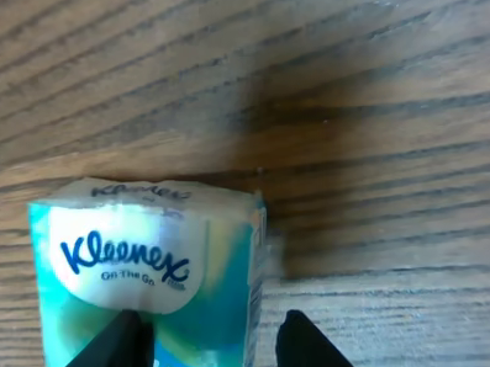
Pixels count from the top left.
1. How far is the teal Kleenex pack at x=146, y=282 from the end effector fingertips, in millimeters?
19
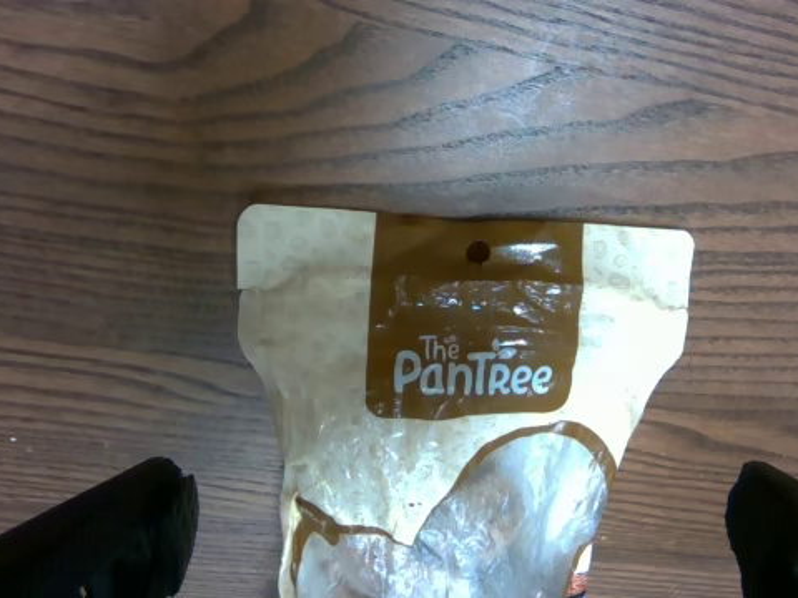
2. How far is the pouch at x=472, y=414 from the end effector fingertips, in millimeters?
84
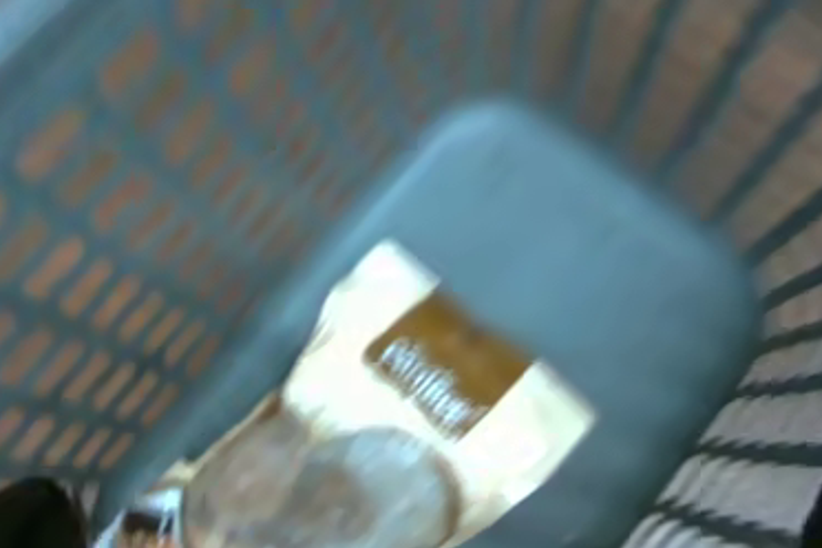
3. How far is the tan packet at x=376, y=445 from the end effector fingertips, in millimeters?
294
